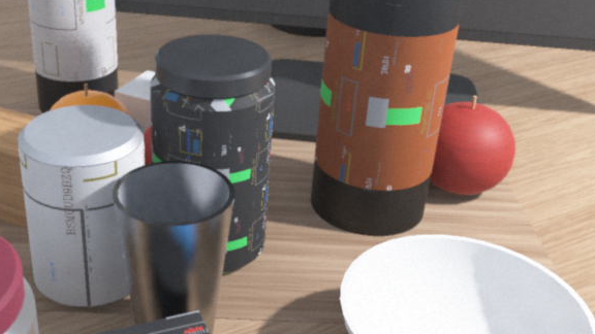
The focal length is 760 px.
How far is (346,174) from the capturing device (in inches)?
21.57

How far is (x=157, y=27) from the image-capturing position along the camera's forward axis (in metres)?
0.913

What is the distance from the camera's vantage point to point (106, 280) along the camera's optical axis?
1.521 ft

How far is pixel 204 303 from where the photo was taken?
42.8cm

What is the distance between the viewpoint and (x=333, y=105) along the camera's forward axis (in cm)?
53.5

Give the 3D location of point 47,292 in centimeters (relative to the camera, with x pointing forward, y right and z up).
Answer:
(47.0, -15.7, -7.9)

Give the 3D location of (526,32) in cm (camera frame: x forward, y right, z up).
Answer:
(70.3, 20.5, 12.1)

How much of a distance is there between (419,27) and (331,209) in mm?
155

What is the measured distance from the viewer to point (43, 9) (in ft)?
2.091

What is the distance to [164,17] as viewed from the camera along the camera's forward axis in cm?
94.7

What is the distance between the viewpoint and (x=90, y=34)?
0.654 meters

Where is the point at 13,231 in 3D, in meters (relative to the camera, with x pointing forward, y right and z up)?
(0.536, -0.204, -0.047)

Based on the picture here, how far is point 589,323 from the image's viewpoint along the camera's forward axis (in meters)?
0.432
